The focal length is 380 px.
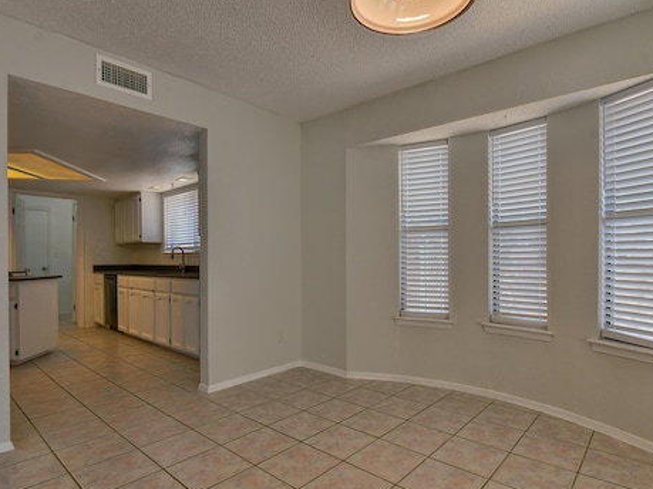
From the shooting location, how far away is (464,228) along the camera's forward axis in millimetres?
3060

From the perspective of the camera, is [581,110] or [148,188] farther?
[148,188]

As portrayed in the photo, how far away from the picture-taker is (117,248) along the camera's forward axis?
22.6ft

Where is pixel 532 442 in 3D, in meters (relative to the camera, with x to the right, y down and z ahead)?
(1.26, 1.21, 2.17)

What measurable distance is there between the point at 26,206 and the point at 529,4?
7573mm

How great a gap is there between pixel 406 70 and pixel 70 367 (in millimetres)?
4334

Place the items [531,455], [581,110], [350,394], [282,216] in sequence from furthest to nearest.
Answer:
[282,216], [350,394], [581,110], [531,455]

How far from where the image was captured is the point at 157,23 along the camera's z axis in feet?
7.67

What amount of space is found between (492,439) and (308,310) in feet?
7.06

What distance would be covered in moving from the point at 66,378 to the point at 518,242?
4.22 meters

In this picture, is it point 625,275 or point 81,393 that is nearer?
point 625,275

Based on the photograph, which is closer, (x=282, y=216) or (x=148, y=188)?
(x=282, y=216)

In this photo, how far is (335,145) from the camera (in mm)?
3730

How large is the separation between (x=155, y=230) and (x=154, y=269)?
0.63 meters

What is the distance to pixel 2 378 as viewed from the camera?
2190mm

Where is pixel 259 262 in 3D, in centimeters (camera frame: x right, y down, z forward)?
(-63, 18, 364)

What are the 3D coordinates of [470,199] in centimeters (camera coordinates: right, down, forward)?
(118, -36, 303)

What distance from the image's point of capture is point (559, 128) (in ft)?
8.49

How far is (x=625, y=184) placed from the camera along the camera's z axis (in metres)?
2.27

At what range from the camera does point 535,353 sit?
265 cm

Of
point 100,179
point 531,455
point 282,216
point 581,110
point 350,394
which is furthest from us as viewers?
point 100,179

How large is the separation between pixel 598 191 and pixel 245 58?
254 cm

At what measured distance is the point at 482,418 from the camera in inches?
99.7
